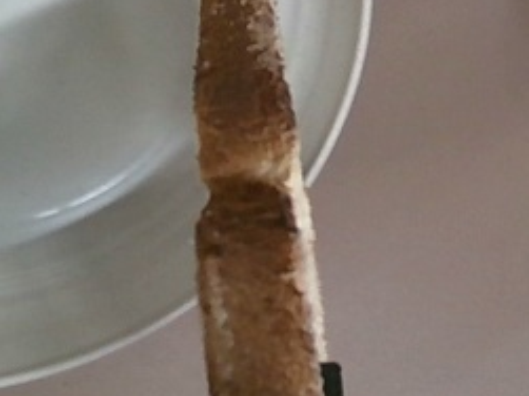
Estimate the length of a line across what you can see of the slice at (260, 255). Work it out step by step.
Physical size ~ 1.8 cm
Opposite edges: (196, 262), (313, 250)
Size in the image = sqrt((313 - 196)**2 + (262 - 250)**2) = 118 px
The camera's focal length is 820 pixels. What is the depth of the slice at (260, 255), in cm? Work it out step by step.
Distance from the camera = focal length * physical size / size in the image = 820 * 1.8 / 118 = 12.5 cm
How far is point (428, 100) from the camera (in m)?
0.32
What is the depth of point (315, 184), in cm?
30.6
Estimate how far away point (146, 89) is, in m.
0.24
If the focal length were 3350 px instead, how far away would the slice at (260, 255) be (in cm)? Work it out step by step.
Distance from the camera = focal length * physical size / size in the image = 3350 * 1.8 / 118 = 51.1 cm
